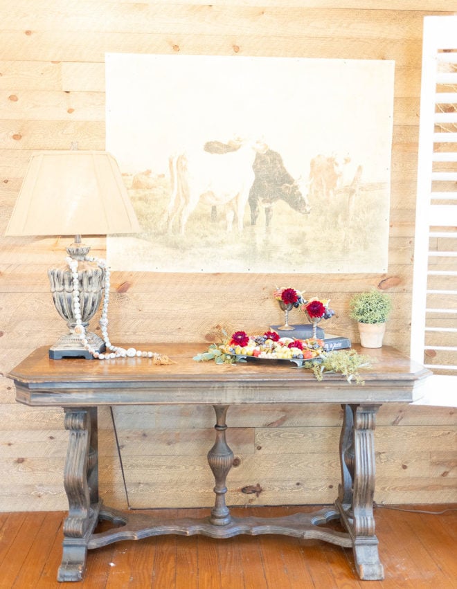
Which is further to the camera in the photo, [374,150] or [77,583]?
[374,150]

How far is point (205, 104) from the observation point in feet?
8.82

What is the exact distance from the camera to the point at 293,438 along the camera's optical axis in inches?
113

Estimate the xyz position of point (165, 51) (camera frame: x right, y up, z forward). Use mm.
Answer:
(-264, 1014, 2664)

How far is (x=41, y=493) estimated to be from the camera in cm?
284

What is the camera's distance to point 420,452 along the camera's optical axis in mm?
2906

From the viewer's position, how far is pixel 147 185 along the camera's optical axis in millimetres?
2705

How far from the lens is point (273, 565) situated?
7.94 feet

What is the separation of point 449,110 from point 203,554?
2.08 metres

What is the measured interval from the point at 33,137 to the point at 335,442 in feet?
6.14

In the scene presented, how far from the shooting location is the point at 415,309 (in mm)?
2576

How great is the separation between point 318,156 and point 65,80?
111cm

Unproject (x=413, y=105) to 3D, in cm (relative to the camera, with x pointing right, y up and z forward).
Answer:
(79, 81, 273)

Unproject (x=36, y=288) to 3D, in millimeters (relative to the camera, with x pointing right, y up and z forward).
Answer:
(-826, 24, 2746)

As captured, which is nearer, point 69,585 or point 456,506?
point 69,585

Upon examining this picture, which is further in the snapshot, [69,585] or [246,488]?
[246,488]

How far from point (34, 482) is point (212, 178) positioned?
1.55m

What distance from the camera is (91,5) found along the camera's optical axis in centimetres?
263

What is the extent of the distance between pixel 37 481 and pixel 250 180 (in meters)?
1.62

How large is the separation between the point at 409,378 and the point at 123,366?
1.03 m

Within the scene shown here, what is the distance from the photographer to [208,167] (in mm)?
2717
